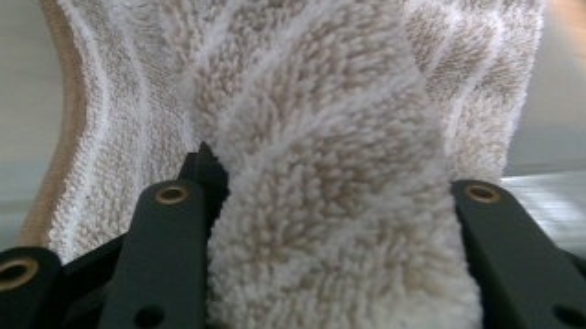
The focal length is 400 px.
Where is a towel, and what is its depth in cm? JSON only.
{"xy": [276, 32], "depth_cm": 7.1}
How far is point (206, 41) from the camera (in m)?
0.075
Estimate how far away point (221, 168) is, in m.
0.078
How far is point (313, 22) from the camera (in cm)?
6.9
